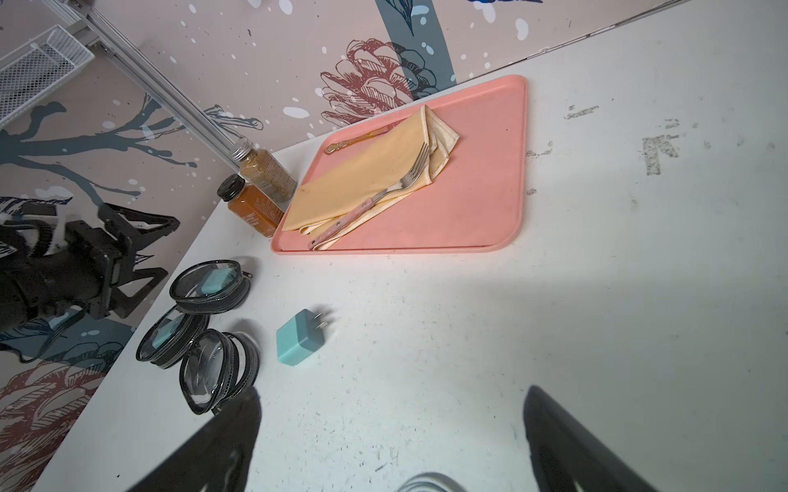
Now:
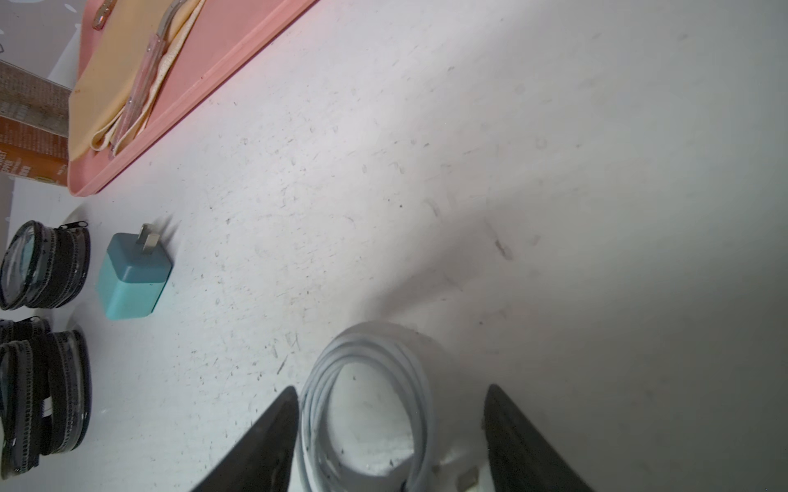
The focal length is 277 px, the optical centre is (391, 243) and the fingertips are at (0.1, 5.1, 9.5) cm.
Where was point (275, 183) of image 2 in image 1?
[415, 341]
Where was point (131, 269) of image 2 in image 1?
[306, 339]
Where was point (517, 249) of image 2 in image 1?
out of view
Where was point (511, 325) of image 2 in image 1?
out of view
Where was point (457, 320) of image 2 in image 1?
out of view
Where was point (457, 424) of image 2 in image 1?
out of view
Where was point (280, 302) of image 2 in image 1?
[393, 423]
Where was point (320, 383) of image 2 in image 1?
out of view
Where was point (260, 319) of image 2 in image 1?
[375, 424]
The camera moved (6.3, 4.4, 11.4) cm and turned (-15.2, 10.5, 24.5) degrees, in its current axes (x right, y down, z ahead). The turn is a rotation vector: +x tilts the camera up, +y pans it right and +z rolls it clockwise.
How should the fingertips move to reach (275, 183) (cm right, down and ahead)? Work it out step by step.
Match in image 1: (415, 341)
Lens distortion: small
With the camera's turn undone = (415, 341) rotated by (15.2, -10.5, -24.5) degrees = (387, 258)
Shift in x = 387 - 275 = 112 px
Pixels from centre = 387 - 391 = -4 px
Depth = (focal length * move right - pixels from centre * move ahead) / shift = (277 * 6.3 - (-4) * 11.4) / 112 = (1745.1 - (-45.6)) / 112 = 1790.7 / 112 = 16.0 cm
Right of the camera ~ -6.8 cm
Down from the camera ~ -3.2 cm
From the fingertips = (right, down, depth) - fingertips = (-6.8, -3.2, 16.0) - (0.1, 5.1, 9.5) = (-6.9, -8.3, 6.5) cm
Between the fingers? no
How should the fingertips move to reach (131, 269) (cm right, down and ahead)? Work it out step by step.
Match in image 1: (306, 339)
Lens distortion: small
With the camera's turn undone = (306, 339) rotated by (15.2, -10.5, -24.5) degrees = (289, 304)
Shift in x = 289 - 131 = 158 px
Pixels from centre = 289 - 391 = -102 px
Depth = (focal length * move right - pixels from centre * move ahead) / shift = (277 * 6.3 - (-102) * 11.4) / 158 = (1745.1 - (-1162.8)) / 158 = 2907.9 / 158 = 18.4 cm
Right of the camera = (x - centre x) * depth / focal length = (131 - 391) * 18.4 / 277 = -17.3 cm
Down from the camera = (y - centre y) * depth / focal length = (269 - 243) * 18.4 / 277 = 1.7 cm
From the fingertips = (right, down, depth) - fingertips = (-17.3, 1.7, 18.4) - (0.1, 5.1, 9.5) = (-17.4, -3.4, 8.9) cm
Between the fingers? no
